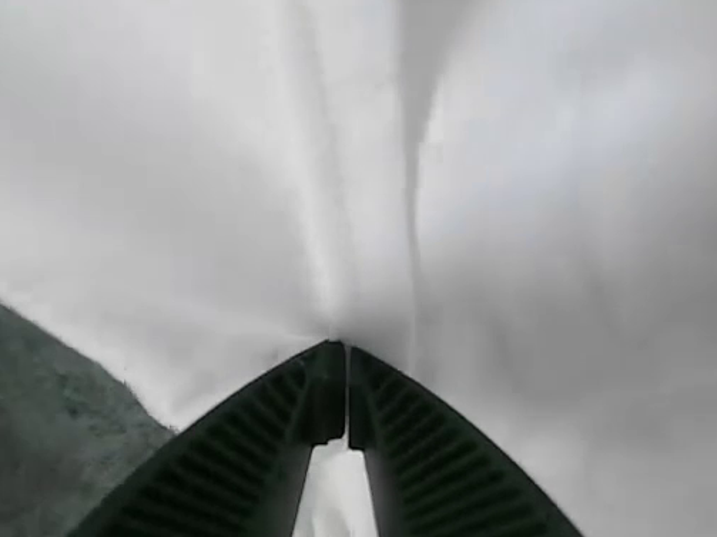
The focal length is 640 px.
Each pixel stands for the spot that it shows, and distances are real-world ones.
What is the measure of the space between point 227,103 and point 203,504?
0.217 ft

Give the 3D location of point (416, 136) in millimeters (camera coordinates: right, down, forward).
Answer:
(10, -23, 111)

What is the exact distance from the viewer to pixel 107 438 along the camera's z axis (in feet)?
0.525

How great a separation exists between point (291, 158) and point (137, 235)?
37 mm

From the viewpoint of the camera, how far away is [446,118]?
0.109 meters

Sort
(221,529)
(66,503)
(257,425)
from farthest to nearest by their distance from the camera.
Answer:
1. (66,503)
2. (257,425)
3. (221,529)

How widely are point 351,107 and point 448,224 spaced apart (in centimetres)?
2.8

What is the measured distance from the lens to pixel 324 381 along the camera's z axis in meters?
0.120

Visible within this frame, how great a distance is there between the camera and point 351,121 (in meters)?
0.113

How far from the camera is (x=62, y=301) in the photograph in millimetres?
139

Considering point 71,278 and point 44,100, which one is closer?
point 44,100

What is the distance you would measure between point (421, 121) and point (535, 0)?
2.6 cm

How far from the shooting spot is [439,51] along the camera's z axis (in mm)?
103

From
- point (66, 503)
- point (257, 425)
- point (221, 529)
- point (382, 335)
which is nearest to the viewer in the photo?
point (221, 529)

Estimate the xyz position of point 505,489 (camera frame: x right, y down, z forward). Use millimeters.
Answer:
(21, 32, 92)

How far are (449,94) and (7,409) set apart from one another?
0.418ft

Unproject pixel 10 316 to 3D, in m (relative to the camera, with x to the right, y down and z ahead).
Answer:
(-0.074, 0.010, 0.141)

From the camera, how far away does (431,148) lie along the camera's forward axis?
0.368 ft

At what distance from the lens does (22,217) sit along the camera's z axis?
13.0cm

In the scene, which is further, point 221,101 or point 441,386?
point 441,386

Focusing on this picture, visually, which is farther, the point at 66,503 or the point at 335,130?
the point at 66,503

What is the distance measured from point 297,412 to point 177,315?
3.9 centimetres

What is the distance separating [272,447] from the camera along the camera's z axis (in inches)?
3.99
